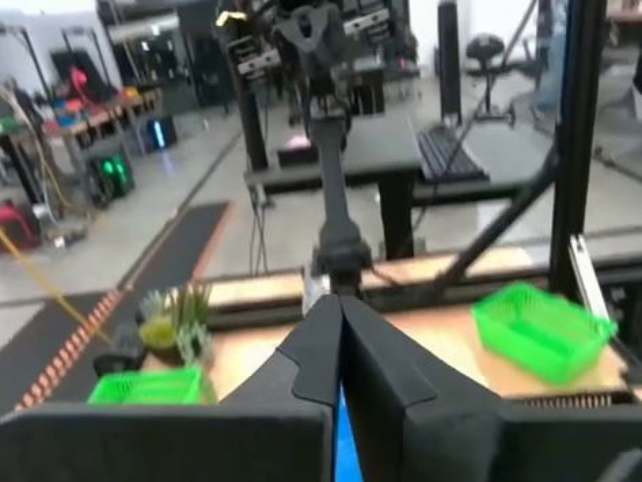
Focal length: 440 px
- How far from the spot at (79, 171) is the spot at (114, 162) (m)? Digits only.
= 0.40
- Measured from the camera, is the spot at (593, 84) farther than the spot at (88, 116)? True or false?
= False.
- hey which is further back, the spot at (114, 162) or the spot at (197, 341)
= spot at (114, 162)
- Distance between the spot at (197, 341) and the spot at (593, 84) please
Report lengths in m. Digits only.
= 0.68
